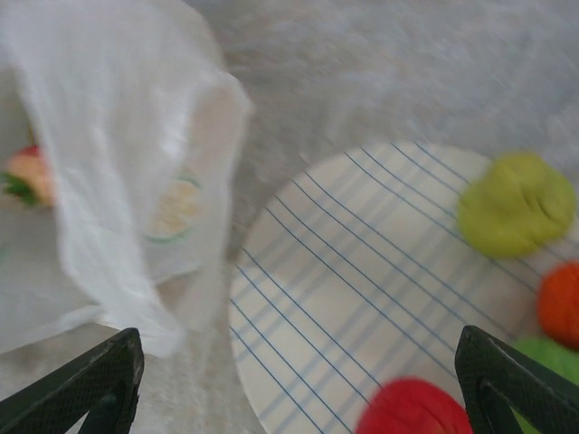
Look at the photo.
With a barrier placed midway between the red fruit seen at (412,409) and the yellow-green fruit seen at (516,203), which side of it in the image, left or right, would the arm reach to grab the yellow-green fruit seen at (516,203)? right
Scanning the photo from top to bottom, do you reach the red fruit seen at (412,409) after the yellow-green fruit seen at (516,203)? yes
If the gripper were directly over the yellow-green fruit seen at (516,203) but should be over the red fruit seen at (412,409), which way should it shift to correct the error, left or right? left
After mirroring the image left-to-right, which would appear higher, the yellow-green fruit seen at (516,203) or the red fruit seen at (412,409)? the yellow-green fruit
